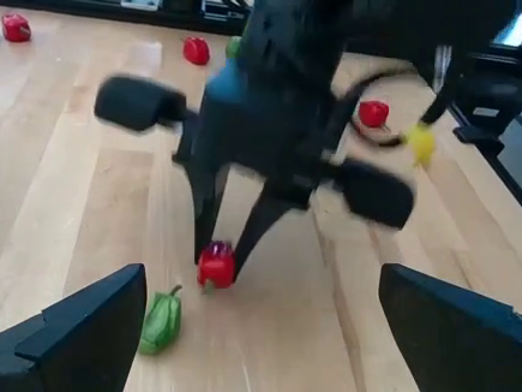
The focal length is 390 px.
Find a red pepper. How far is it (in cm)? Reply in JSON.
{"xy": [216, 259], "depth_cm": 24.4}
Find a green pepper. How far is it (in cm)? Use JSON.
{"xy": [160, 332], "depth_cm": 22.6}
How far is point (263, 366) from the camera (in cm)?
24.0
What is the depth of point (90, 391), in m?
0.076
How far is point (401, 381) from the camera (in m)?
0.246
